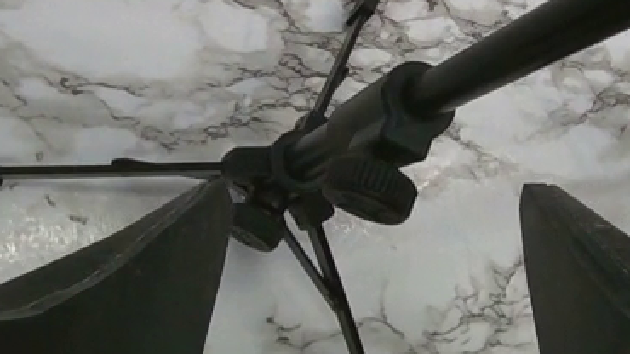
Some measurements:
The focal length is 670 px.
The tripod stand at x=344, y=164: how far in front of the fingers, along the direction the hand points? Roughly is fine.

0.01 meters.

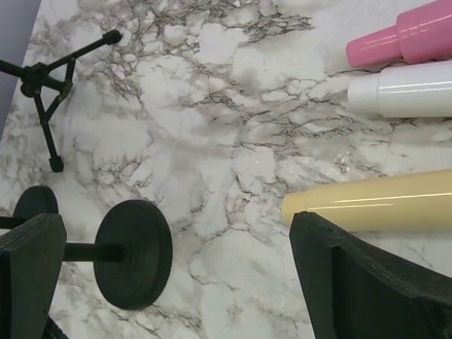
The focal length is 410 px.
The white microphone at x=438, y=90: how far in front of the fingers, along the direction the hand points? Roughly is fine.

0.10 meters.

